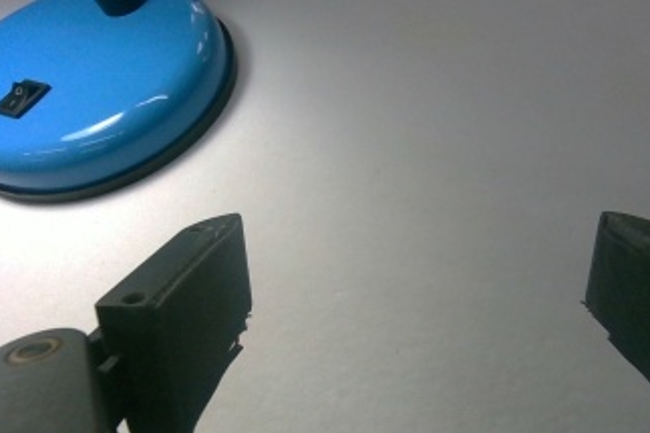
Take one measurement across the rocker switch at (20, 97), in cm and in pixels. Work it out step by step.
Physical size: about 2.0 cm
Opposite edges: (5, 113), (38, 80)
Size in the image = sqrt((38 - 5)^2 + (113 - 80)^2) = 47 px
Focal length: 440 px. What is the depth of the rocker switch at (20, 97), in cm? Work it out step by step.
Distance = focal length * physical size / size in the image = 440 * 2.0 / 47 = 18.7 cm
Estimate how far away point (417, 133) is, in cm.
19.8
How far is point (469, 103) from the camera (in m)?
0.205
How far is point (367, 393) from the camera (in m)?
0.144
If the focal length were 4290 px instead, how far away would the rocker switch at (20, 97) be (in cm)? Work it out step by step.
Distance = focal length * physical size / size in the image = 4290 * 2.0 / 47 = 182.6 cm
